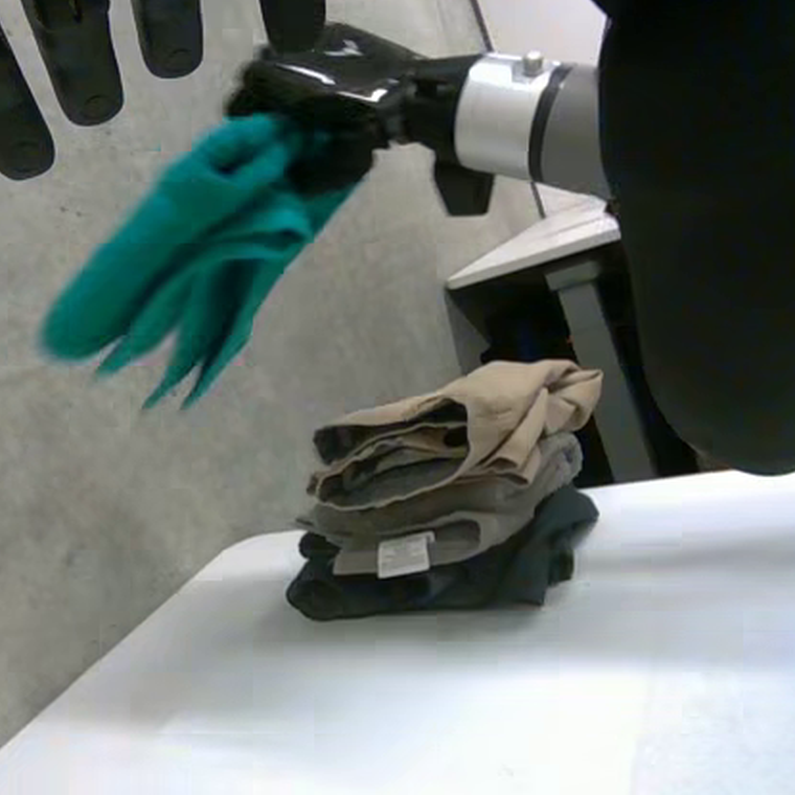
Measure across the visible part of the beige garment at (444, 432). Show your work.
Actual size: about 25.2 cm
Edge pixels: (320, 453), (594, 407)
Size in the image = sqrt((594 - 320)^2 + (453 - 407)^2) = 278 px
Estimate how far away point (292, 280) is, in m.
1.25
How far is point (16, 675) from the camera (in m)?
0.70
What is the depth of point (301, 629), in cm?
67.0
